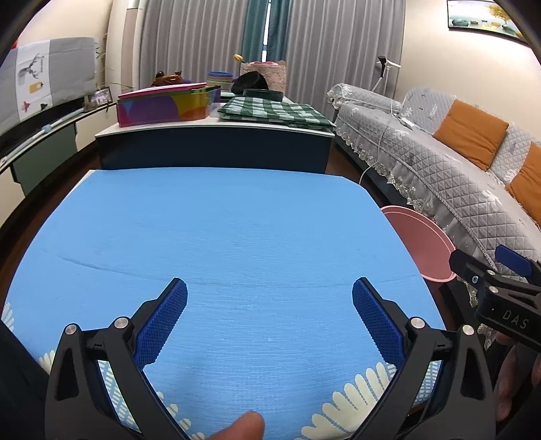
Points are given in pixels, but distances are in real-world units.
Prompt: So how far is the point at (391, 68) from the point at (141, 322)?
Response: 266.3cm or so.

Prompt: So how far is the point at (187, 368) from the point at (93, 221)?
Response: 30.0cm or so.

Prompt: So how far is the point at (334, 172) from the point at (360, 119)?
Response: 43.1cm or so.

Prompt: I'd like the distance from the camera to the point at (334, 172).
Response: About 125.1cm from the camera.

